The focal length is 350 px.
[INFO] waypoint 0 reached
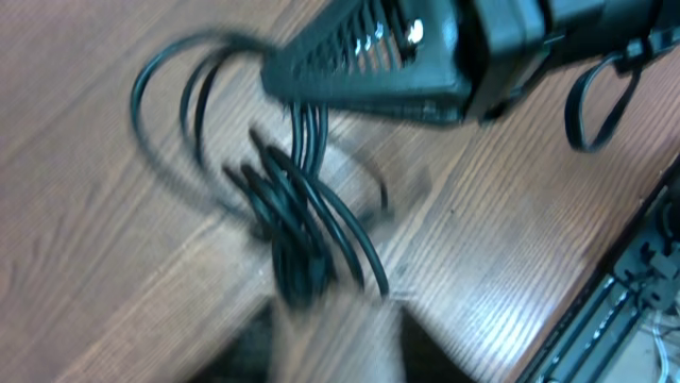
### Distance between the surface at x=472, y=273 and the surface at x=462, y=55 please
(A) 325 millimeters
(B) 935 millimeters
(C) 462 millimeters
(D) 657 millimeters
A

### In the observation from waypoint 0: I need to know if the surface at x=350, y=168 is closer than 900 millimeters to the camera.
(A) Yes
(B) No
A

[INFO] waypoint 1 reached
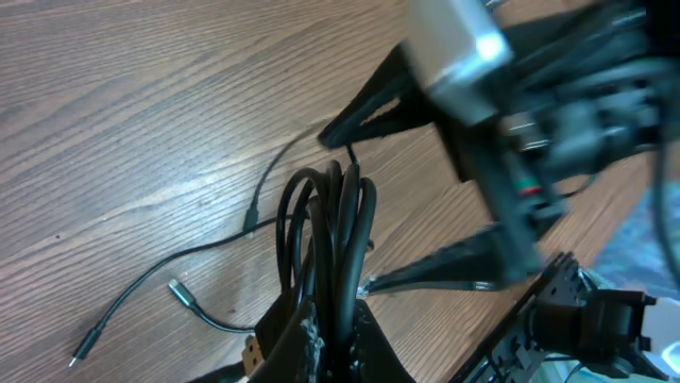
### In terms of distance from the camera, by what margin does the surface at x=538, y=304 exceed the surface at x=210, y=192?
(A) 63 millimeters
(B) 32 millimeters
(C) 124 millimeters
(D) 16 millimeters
C

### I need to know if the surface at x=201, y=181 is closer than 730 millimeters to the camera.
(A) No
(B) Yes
B

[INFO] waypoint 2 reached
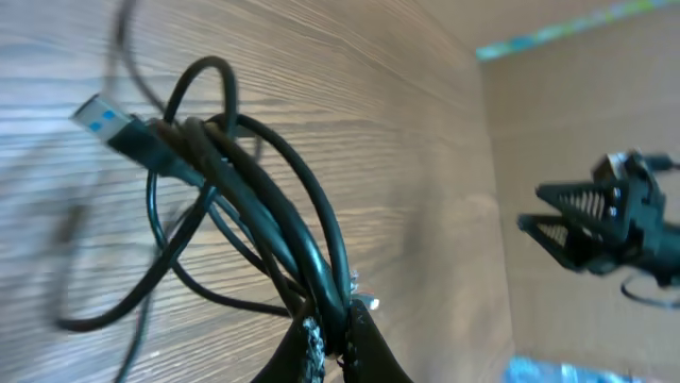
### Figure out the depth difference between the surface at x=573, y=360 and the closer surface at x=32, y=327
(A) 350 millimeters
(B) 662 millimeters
B

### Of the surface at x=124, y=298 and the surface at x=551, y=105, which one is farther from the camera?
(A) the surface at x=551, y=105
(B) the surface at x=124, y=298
A

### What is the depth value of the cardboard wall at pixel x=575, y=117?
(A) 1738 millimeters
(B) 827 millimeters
B

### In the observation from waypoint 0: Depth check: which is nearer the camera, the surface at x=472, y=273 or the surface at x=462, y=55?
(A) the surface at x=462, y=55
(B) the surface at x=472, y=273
A

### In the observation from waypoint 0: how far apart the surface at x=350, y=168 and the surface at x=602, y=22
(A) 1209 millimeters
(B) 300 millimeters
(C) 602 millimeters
B

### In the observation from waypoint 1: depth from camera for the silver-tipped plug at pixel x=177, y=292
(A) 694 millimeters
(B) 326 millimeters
B

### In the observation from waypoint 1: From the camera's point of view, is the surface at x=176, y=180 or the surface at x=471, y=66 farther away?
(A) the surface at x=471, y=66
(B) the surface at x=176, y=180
B

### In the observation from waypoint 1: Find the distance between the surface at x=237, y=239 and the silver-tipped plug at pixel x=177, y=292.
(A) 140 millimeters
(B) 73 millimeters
B

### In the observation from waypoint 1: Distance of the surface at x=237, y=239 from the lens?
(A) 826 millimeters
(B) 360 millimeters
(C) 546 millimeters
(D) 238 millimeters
B

